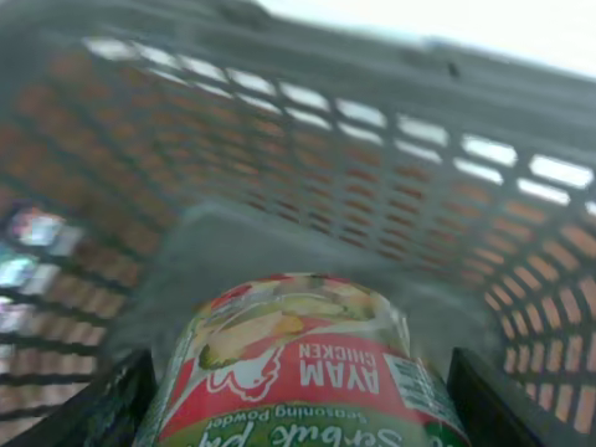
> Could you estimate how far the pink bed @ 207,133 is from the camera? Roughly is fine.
not in this picture
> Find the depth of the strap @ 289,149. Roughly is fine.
strap not found
